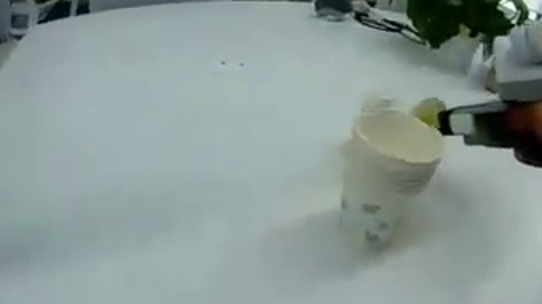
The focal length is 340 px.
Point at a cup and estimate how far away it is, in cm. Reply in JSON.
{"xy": [394, 168], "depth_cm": 24.2}
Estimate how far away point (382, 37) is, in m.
0.960
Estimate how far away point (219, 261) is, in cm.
27.2
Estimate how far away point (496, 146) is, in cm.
30.7
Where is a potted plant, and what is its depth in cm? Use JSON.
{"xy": [454, 2], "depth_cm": 67.1}
